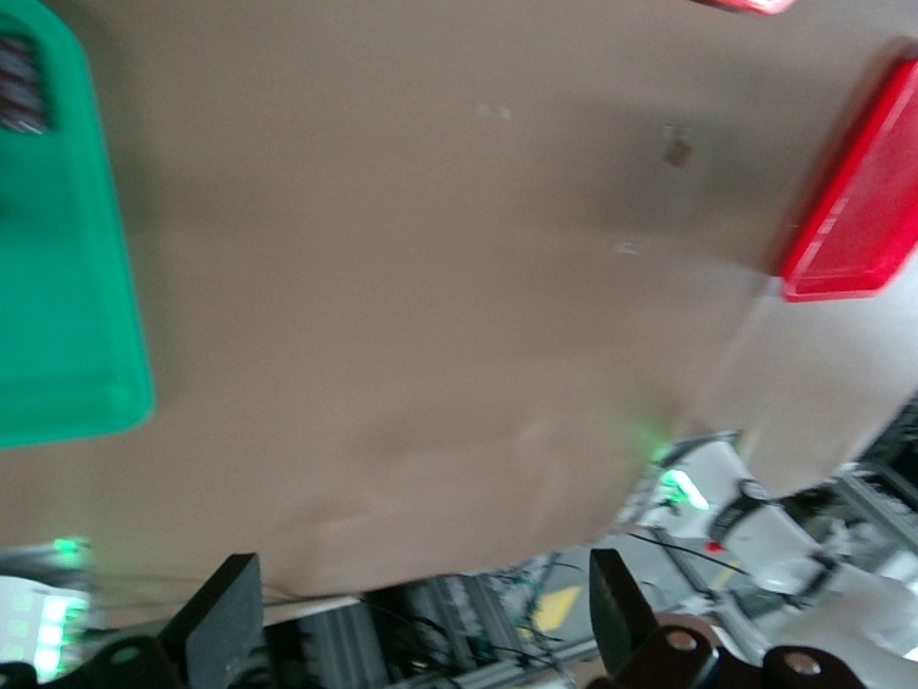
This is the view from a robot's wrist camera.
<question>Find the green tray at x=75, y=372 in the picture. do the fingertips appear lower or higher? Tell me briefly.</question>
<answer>The fingertips are lower in the picture.</answer>
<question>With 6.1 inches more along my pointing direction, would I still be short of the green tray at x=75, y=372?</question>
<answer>Yep.</answer>
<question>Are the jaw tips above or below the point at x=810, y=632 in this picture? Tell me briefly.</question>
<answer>The jaw tips appear above the point at x=810, y=632 in the picture.</answer>
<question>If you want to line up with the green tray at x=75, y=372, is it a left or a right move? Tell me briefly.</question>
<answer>Relative to my fingers, the green tray at x=75, y=372 is on my left.</answer>
